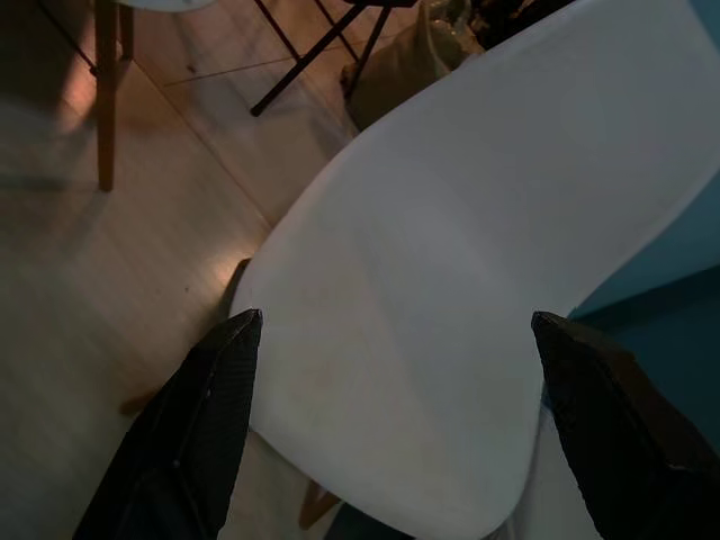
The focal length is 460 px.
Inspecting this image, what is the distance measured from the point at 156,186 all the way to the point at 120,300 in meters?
0.254

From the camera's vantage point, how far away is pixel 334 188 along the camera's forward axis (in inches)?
21.40

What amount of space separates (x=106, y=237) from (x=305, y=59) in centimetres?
59.2

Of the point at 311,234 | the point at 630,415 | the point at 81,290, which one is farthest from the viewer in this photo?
the point at 81,290

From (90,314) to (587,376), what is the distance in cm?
85.2

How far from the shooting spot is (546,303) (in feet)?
2.205

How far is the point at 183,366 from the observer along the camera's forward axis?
0.087 metres

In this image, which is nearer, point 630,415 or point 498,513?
point 630,415

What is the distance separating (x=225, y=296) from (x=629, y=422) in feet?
2.921

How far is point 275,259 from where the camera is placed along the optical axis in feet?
1.537

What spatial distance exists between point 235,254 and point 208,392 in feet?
3.025

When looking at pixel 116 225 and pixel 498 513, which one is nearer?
pixel 498 513

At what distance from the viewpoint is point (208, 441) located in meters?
0.077

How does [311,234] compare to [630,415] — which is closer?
[630,415]

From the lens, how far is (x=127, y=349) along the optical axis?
0.780 meters

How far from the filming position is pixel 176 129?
1013mm

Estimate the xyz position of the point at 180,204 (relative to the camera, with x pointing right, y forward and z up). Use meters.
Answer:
(-0.365, 0.934, 0.117)

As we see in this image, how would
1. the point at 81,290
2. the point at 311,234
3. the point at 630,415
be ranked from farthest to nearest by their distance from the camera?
1. the point at 81,290
2. the point at 311,234
3. the point at 630,415

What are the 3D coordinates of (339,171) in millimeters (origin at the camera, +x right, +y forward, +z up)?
(-23, 552, 109)

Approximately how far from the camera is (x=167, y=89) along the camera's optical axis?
104.6 centimetres

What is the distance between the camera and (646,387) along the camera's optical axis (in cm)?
7.8

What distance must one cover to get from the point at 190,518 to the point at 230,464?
0.014m

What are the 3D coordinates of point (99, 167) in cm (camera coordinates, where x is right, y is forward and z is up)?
(-45.7, 80.3, 16.6)
